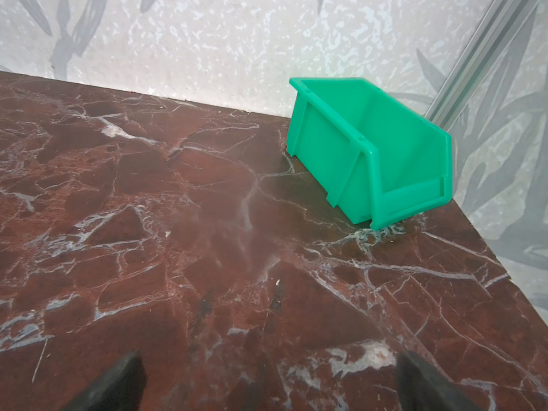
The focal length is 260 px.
Q1. Work out how far left or right the bright green plastic bin at [376, 154] is from the claw. Measure in meters.
A1. 0.10 to the right

Q2. distance camera the bright green plastic bin at [376, 154]
Measure in meters.
A2. 0.22

